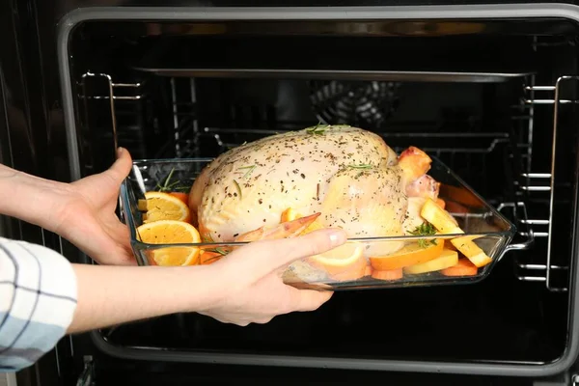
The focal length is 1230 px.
Q1. Could you estimate how far the citrus slice seen at [407, 256] is from the camera in cm? Number only.
A1. 117.1

Q2. What's the z-distance of the glass baking dish from the camera in cm? Number only.
A2. 115.6

Q3. Range to the point at [66, 105] in cm? Number only.
A3. 125.0

Q4. I need to know if the point at [300, 278] is closer than 200 cm to the camera. (yes/no)
A4. Yes

Q5. what's the real distance the point at [205, 231] to the point at [284, 189]
Measure in cm. Number only.
A5. 8.9

Q6. What distance is the point at [284, 189] from the camera at in cm? Number only.
A6. 120.1

Q7. Let me check the distance from the glass baking dish seen at [351, 256] to the citrus slice seen at [407, 256]. Measure in cm. Number only.
A7. 5.6

Q8. Does the point at [205, 231] sit beyond the 59 cm mark from the camera? (yes/no)
A8. Yes

